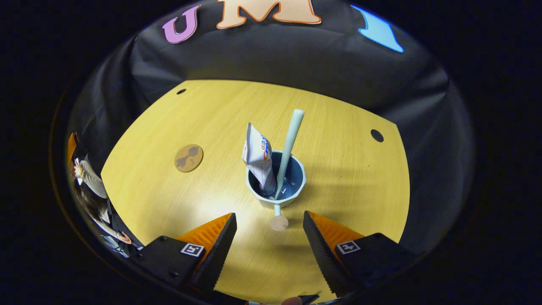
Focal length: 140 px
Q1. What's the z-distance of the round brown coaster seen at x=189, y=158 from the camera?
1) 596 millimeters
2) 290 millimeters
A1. 2)

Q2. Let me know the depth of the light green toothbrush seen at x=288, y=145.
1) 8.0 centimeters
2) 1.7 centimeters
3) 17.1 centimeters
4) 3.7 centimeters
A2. 3)

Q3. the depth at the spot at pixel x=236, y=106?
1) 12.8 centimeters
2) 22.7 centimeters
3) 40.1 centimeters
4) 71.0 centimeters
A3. 3)

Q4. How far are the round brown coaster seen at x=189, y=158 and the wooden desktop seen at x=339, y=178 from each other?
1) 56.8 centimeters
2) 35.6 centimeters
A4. 2)

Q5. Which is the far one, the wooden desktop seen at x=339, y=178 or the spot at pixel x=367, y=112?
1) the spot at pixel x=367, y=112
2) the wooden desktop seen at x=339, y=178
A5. 1)

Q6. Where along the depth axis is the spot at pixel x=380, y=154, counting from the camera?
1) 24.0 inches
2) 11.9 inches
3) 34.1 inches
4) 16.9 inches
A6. 2)

